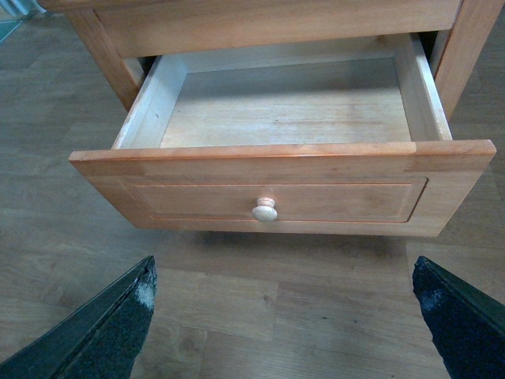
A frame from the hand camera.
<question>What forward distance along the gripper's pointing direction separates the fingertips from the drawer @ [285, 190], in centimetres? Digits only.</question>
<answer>18.1</answer>
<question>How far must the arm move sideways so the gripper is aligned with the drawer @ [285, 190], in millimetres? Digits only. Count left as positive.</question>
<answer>-22</answer>
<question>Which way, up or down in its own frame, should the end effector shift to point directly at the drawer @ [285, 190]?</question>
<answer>down</answer>
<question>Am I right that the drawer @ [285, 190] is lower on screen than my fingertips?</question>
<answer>no</answer>
